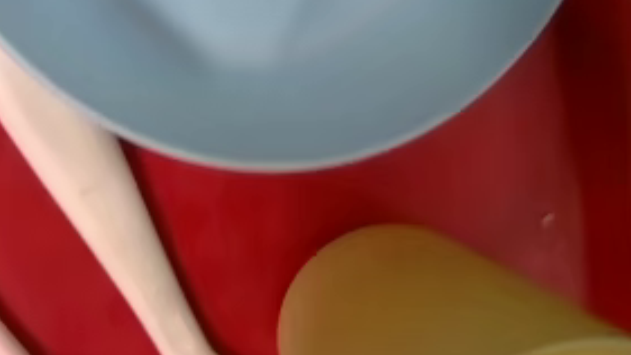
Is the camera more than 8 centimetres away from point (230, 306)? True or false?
true
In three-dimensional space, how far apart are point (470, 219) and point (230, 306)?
7.1 centimetres
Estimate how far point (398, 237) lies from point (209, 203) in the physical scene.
4.9 centimetres
